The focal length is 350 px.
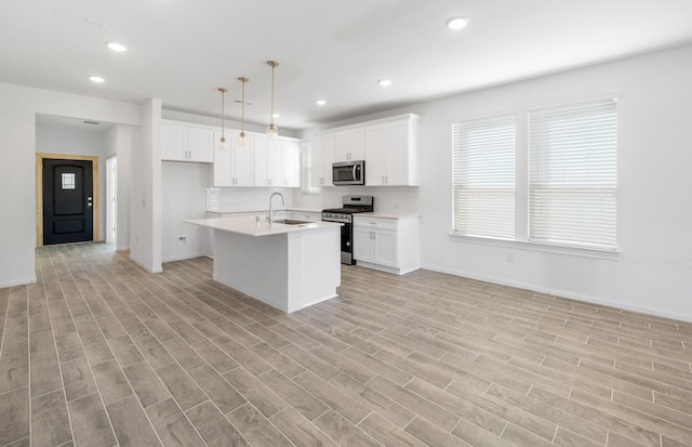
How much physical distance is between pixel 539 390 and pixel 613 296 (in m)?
2.35

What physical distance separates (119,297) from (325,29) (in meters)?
3.75

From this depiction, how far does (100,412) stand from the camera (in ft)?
6.55

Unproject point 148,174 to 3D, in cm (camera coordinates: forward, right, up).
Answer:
(542, -309, 76)

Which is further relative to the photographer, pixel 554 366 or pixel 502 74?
pixel 502 74

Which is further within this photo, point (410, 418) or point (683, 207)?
point (683, 207)

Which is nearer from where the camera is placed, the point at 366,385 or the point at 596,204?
the point at 366,385

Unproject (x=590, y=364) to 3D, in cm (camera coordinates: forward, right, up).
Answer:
(255, 180, -104)

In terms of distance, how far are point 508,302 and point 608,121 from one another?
225 cm

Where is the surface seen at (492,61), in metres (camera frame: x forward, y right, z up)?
(3.68, 1.56, 1.72)

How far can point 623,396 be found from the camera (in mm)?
2148

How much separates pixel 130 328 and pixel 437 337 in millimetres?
2787

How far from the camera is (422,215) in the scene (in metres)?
5.57

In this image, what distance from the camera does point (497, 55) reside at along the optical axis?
3.54 meters

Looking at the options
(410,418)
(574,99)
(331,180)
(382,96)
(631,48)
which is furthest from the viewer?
(331,180)

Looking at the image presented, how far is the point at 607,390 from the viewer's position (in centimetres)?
222

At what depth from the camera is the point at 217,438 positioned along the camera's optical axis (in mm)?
1781

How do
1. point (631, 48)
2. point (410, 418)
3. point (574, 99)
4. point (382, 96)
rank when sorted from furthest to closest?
point (382, 96)
point (574, 99)
point (631, 48)
point (410, 418)

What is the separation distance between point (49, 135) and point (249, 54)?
6.82 meters

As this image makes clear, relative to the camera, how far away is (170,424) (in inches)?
74.3

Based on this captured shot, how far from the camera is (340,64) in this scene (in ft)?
12.5

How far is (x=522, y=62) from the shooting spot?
12.2 feet

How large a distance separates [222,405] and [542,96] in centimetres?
461
